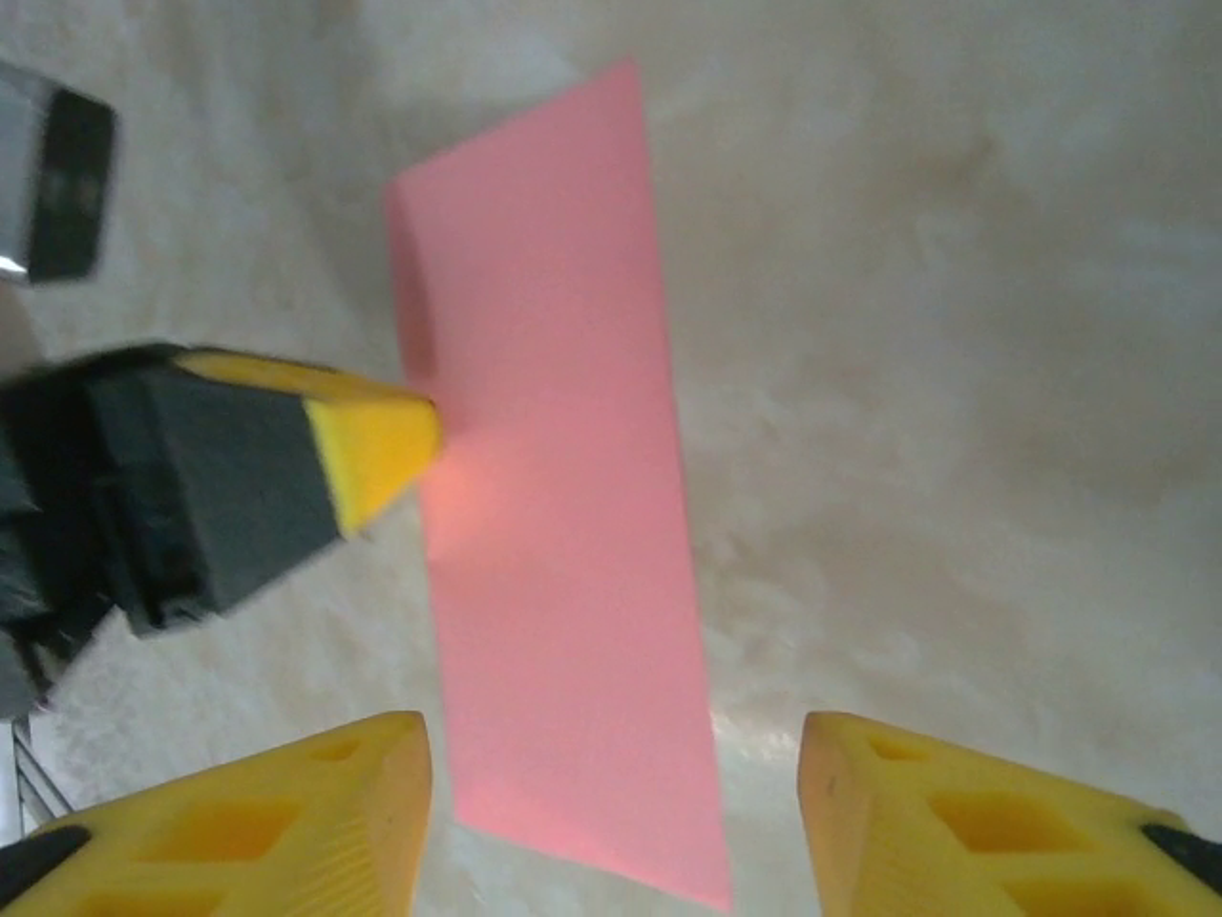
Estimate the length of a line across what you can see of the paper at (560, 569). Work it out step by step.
True size ~ 19.6 cm
Edges: (510, 122), (594, 865)
Size in pixels = sqrt((594 - 510)**2 + (865 - 122)**2) = 748 px
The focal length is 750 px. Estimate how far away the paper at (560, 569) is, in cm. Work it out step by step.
Depth = focal length * true size / size in pixels = 750 * 19.6 / 748 = 19.7 cm
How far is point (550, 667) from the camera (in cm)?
20.3
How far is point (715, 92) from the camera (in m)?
0.154
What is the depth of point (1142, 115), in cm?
10.9
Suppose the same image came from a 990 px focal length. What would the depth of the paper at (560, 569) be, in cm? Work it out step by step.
Depth = focal length * true size / size in pixels = 990 * 19.6 / 748 = 25.9 cm
